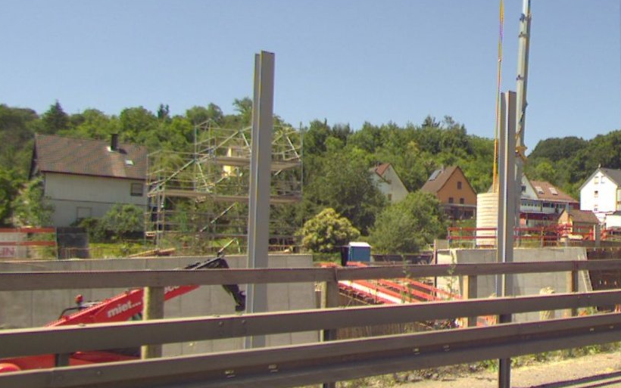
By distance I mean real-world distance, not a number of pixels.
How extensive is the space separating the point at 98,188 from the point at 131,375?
66881mm

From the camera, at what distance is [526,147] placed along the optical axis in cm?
5774

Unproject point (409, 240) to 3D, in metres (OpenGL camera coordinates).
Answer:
(9.24, -4.19, -69.10)

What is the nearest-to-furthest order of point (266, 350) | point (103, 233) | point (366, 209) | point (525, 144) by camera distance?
point (266, 350)
point (525, 144)
point (366, 209)
point (103, 233)

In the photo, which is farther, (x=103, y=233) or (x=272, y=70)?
(x=103, y=233)

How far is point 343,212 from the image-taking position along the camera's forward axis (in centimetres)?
8011

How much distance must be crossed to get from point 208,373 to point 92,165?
224 feet

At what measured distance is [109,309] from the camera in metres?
19.4

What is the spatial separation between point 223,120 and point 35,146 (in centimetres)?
4817

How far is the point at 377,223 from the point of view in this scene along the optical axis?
235 ft

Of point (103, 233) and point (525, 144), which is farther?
point (103, 233)

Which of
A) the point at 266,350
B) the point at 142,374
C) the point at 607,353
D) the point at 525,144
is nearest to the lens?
the point at 607,353

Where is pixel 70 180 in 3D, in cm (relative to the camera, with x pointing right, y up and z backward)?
(-2405, 126, -8261)

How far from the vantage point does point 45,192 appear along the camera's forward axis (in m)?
81.6

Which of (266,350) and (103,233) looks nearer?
(266,350)

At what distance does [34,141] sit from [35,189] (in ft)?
20.5

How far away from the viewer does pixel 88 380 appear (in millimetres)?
18999

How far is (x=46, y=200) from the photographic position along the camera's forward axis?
268 feet

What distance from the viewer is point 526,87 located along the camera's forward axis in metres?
58.3

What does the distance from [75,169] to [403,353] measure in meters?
56.0

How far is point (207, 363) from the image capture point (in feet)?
65.1

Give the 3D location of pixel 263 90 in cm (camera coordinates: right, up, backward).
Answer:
(-63, 142, -1115)

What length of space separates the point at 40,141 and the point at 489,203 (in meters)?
51.6
